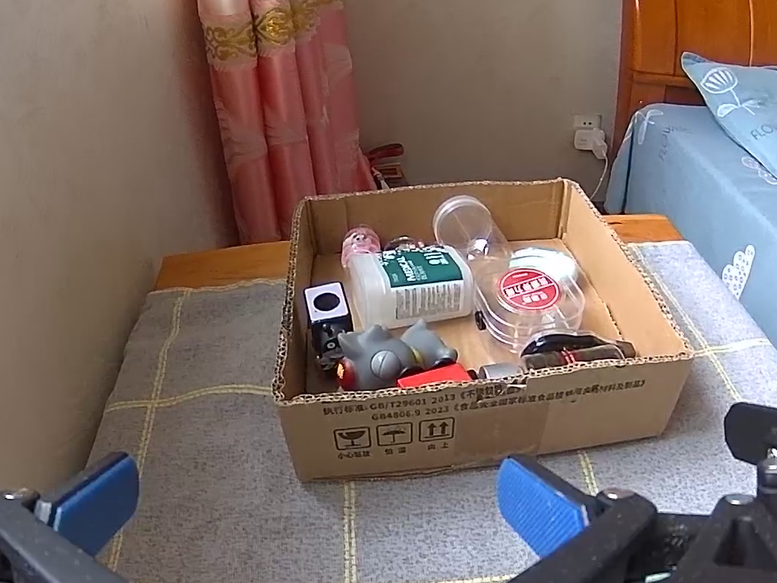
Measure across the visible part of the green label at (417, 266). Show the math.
Real size ≈ 5.3 cm
Endpoints: (384, 270), (455, 262)
Size in pixels = sqrt((455 - 384)^2 + (270 - 262)^2) = 71 px
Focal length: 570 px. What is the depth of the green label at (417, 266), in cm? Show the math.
Depth = focal length * real size / size in pixels = 570 * 5.3 / 71 = 42.5 cm
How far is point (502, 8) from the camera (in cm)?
117.4
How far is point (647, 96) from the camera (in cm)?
110.8
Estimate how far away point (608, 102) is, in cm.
129.9
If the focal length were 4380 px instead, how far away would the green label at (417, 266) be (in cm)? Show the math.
Depth = focal length * real size / size in pixels = 4380 * 5.3 / 71 = 327.0 cm
